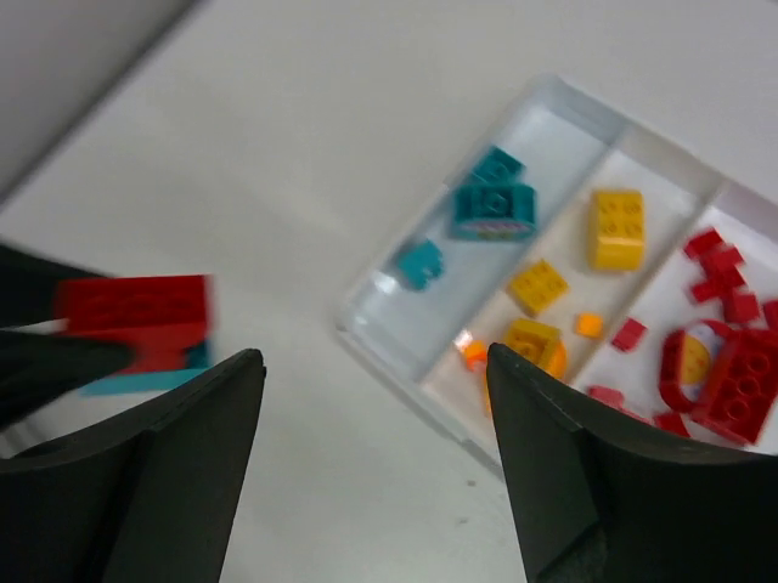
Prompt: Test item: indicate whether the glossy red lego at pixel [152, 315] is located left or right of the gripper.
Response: To bring the tool in line with the glossy red lego at pixel [152, 315], nudge it left.

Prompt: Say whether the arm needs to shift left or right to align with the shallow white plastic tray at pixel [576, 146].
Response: Relative to the end effector, the shallow white plastic tray at pixel [576, 146] falls on the right.

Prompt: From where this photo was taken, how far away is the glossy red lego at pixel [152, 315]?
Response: Relative to the camera, the glossy red lego at pixel [152, 315] sits at a depth of 22.0 centimetres.

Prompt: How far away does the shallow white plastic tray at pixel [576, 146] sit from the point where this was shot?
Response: Measured from the camera, the shallow white plastic tray at pixel [576, 146] is 39.8 centimetres away.

